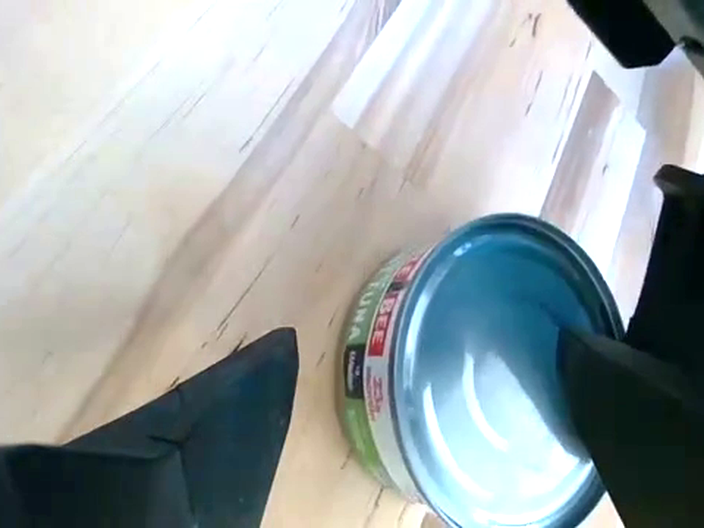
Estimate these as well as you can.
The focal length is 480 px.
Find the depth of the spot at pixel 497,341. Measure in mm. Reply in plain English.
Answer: In camera coordinates, the spot at pixel 497,341 has a depth of 119mm.
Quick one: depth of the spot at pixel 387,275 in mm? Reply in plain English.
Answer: The range from the camera to the spot at pixel 387,275 is 128mm.
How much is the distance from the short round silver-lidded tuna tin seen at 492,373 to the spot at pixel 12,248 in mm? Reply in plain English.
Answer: Going straight from the short round silver-lidded tuna tin seen at 492,373 to the spot at pixel 12,248 covers 111mm.
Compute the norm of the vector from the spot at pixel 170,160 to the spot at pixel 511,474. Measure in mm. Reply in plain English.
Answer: The distance separating the spot at pixel 170,160 and the spot at pixel 511,474 is roughly 115mm.
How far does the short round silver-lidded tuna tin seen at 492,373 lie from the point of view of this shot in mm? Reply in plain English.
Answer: Looking through the camera, the short round silver-lidded tuna tin seen at 492,373 is about 117mm away.
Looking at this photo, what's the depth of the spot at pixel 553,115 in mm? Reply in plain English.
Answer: From the lens, the spot at pixel 553,115 is about 192mm away.
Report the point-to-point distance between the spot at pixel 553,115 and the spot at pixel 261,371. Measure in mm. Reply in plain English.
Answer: The straight-line distance between the spot at pixel 553,115 and the spot at pixel 261,371 is 168mm.
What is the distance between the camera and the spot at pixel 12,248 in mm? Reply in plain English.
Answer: Along the camera's viewing axis, the spot at pixel 12,248 is 104mm out.
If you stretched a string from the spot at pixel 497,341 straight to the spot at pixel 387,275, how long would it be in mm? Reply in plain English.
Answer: Measured point to point, the spot at pixel 497,341 and the spot at pixel 387,275 are 33mm apart.
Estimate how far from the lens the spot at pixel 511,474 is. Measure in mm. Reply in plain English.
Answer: In camera coordinates, the spot at pixel 511,474 has a depth of 115mm.
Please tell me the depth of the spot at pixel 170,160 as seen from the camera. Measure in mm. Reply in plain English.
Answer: The estimated depth of the spot at pixel 170,160 from the camera is 121mm.
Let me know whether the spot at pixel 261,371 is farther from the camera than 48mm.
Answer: Yes.
